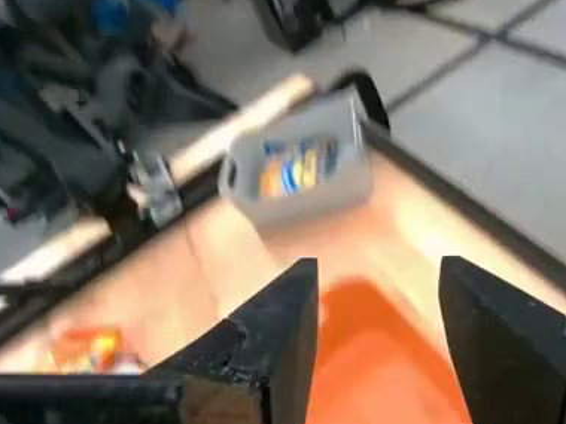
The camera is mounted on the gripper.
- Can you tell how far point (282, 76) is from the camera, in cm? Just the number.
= 279.3
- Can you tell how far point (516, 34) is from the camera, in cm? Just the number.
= 208.4
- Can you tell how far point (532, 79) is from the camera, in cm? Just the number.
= 183.9
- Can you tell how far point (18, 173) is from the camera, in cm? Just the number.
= 269.7
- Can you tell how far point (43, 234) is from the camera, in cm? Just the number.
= 266.1
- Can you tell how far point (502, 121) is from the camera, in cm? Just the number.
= 177.0
